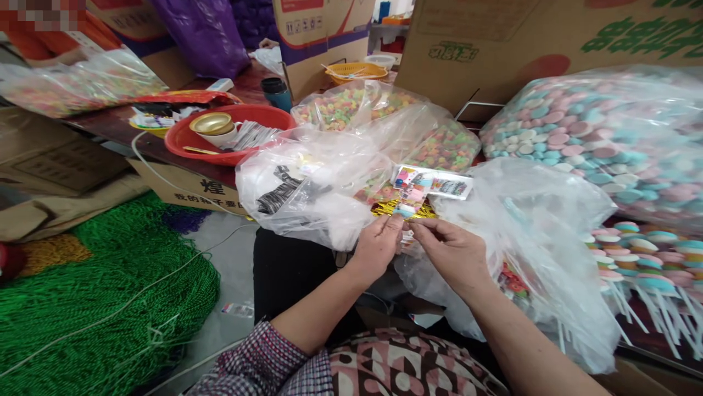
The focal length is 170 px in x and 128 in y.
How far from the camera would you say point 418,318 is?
718mm

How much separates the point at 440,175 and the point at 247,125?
527 millimetres

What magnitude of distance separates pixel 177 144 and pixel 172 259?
888 mm

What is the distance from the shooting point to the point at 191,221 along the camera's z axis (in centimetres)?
101.7

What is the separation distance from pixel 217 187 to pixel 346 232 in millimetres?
638

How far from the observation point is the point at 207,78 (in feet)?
2.691

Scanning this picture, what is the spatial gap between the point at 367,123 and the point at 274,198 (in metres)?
0.365

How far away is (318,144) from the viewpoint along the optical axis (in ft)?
1.241

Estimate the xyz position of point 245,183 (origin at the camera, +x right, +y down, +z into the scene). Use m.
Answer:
(-0.193, -0.035, 0.320)

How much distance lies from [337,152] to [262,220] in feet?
0.762

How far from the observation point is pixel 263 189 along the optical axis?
0.334 metres

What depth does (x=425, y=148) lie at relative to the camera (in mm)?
451

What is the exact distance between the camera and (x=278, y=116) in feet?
1.551

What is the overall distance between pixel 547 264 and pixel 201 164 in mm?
759

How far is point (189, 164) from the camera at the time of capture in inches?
18.56

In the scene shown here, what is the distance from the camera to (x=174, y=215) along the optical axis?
3.223 feet

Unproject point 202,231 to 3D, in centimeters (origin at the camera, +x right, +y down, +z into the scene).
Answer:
(-85.9, 26.0, 100.4)

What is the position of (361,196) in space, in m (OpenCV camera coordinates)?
(0.026, -0.004, 0.361)
